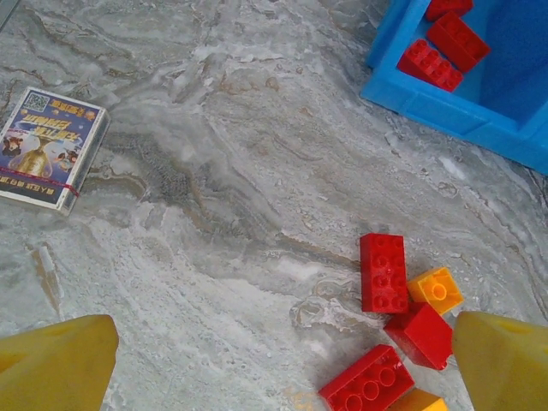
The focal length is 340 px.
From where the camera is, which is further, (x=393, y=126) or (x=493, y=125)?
(x=393, y=126)

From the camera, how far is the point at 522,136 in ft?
0.98

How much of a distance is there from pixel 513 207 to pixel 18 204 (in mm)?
448

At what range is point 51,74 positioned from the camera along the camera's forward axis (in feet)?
0.93

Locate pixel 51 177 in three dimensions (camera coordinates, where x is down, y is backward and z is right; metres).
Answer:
(-0.021, -0.242, -0.164)

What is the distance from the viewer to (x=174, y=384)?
0.776 ft

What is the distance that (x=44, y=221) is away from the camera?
0.25 metres

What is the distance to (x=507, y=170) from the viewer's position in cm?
35.6

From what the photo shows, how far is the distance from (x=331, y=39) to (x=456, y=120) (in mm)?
155

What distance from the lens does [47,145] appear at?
247 mm

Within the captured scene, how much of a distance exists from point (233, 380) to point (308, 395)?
0.192 ft

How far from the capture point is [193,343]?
0.809 ft

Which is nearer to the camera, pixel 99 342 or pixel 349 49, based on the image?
pixel 99 342

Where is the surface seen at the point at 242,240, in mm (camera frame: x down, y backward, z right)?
(28, -276, -29)

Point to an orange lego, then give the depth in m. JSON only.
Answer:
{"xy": [436, 289], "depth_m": 0.282}

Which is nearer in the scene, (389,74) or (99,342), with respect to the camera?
(99,342)

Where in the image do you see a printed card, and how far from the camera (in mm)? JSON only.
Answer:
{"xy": [47, 147], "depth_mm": 247}

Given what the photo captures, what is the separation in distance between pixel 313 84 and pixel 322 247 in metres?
0.17

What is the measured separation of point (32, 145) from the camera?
0.24 metres
